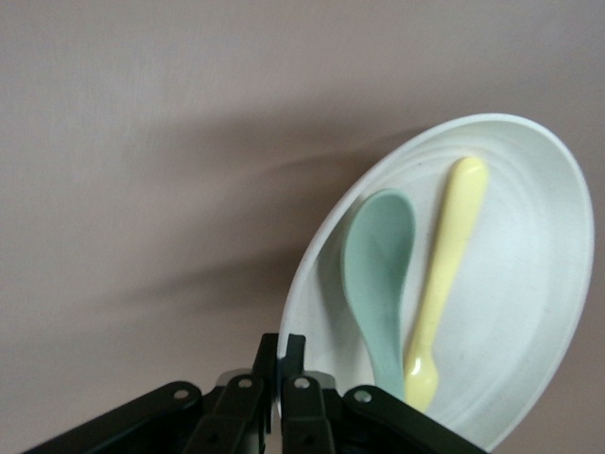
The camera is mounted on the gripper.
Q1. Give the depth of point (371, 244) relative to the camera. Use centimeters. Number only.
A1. 17

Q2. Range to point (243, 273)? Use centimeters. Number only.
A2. 23

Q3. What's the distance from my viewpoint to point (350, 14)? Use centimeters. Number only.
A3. 19

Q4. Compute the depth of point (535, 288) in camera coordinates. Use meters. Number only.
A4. 0.22

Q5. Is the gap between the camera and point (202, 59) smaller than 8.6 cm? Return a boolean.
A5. False

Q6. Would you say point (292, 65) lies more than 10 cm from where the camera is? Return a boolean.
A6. True

